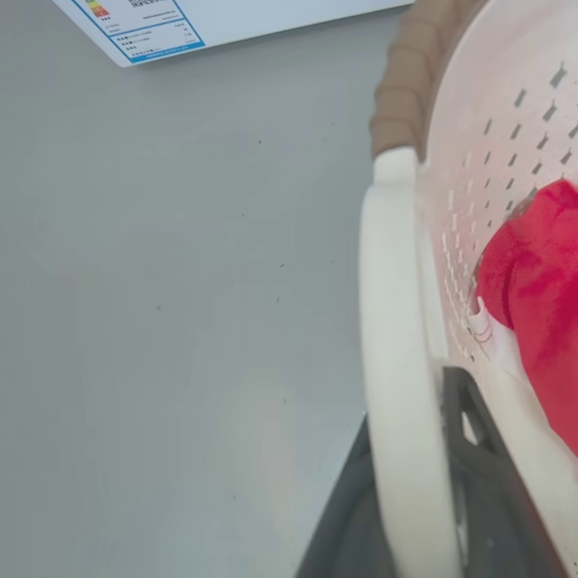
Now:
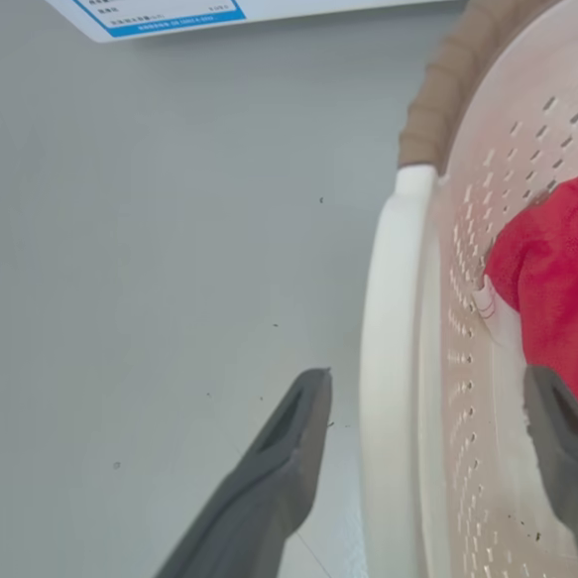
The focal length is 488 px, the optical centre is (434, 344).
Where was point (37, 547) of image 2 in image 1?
out of view
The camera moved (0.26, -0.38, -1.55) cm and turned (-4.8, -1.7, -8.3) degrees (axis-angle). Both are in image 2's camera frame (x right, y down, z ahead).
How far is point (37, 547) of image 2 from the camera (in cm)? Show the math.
Match in image 1: out of view, so can't triangulate
Depth by eye ≈ 24.5 cm
